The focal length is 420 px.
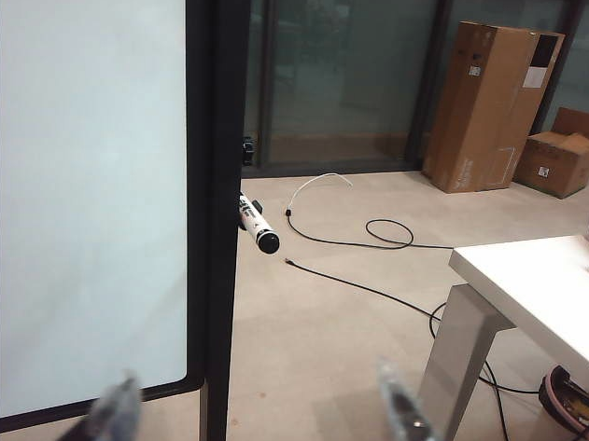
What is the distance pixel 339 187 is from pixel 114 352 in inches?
95.39

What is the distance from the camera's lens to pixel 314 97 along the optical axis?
2597 millimetres

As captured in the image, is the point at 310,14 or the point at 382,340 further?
the point at 310,14

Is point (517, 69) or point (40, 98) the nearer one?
point (40, 98)

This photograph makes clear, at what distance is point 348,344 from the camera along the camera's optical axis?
1.418 metres

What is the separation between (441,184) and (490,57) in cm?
84.9

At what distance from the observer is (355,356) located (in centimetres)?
137.2

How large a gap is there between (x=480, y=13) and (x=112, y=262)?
3.077m

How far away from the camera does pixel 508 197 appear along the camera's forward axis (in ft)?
9.619

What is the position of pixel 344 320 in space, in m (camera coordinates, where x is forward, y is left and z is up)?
(1.527, -0.182, -0.360)

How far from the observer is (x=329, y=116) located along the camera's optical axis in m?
2.703

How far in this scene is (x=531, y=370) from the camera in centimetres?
139.0

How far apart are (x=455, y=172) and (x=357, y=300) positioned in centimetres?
156.7

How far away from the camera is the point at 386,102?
9.275 ft

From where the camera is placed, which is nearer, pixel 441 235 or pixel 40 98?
pixel 40 98

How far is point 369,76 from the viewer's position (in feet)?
8.800

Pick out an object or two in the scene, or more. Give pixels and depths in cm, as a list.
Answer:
- tall cardboard box (490, 103): 264.8 cm
- white table (532, 290): 43.7 cm
- smaller box (555, 163): 317.5 cm

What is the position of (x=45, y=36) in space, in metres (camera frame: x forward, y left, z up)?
(0.235, 0.137, 0.101)
